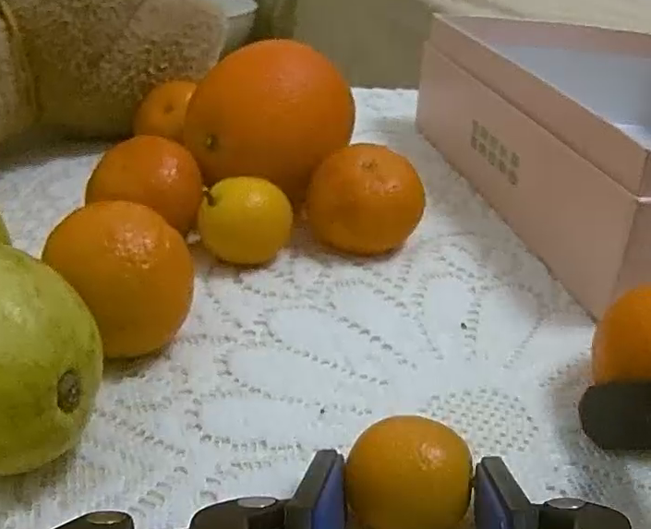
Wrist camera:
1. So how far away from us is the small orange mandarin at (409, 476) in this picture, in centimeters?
Looks like 13.7 centimeters.
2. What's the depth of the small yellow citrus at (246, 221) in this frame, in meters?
Roughly 0.240 meters from the viewpoint.
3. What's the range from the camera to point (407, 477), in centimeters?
Roughly 13.7 centimeters from the viewpoint.
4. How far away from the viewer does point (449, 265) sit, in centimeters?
It's roughly 26.4 centimeters from the lens.
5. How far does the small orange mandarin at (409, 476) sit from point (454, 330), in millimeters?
My estimate is 98 millimeters.
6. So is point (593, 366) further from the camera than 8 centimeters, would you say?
Yes.
